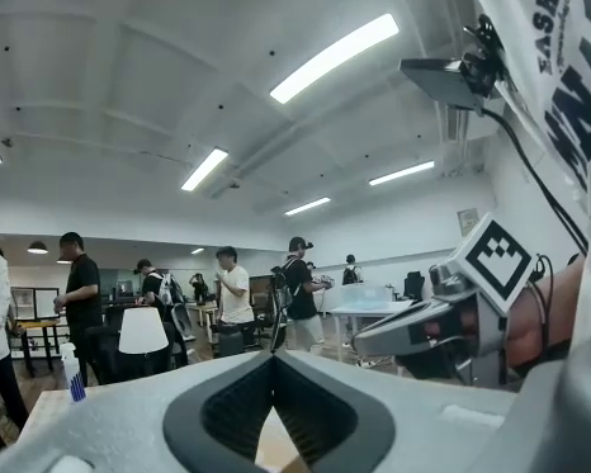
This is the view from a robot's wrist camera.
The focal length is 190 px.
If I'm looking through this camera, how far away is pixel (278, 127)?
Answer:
298.0 cm
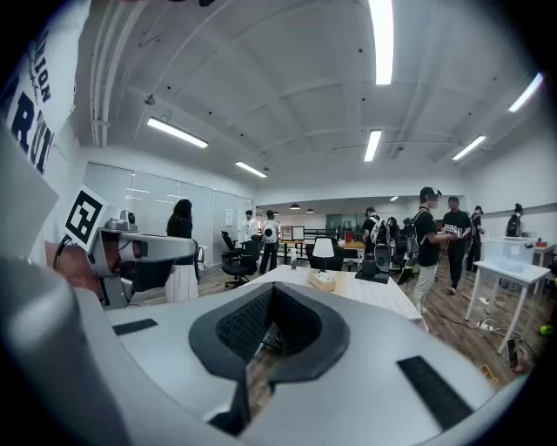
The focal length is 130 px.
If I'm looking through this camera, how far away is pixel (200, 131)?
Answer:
270.5 cm
